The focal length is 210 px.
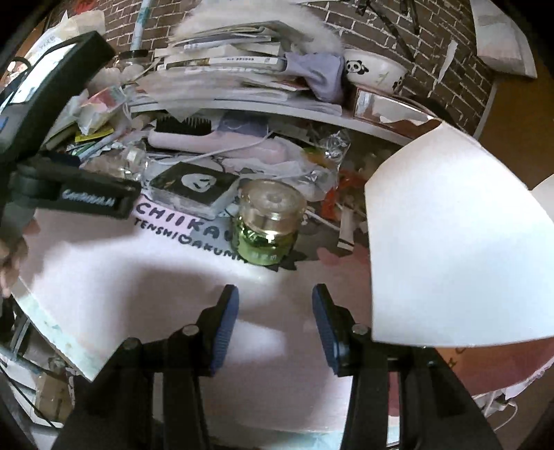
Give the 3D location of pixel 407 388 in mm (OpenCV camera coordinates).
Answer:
(47, 55, 50)

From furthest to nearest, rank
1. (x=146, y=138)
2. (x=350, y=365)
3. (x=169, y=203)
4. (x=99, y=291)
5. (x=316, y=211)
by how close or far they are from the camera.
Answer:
(x=146, y=138)
(x=316, y=211)
(x=169, y=203)
(x=99, y=291)
(x=350, y=365)

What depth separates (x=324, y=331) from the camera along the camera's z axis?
0.09 m

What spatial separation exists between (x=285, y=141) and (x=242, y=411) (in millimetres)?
309

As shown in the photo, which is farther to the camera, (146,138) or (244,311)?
(146,138)

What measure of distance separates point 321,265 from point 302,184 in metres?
0.11

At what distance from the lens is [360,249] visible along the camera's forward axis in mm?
197

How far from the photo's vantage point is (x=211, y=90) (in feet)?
0.79

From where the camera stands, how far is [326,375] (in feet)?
0.35

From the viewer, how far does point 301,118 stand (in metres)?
0.32

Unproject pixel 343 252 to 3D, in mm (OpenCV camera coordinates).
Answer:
(61, 16, 188)

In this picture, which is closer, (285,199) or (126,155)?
(285,199)

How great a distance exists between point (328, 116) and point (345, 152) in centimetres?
5.2

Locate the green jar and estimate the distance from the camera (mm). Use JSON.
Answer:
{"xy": [268, 225], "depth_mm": 132}

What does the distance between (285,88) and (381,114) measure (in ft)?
0.45

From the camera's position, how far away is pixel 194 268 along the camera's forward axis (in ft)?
0.46

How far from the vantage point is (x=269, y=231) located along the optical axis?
13.4 cm

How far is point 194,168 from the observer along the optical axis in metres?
0.20
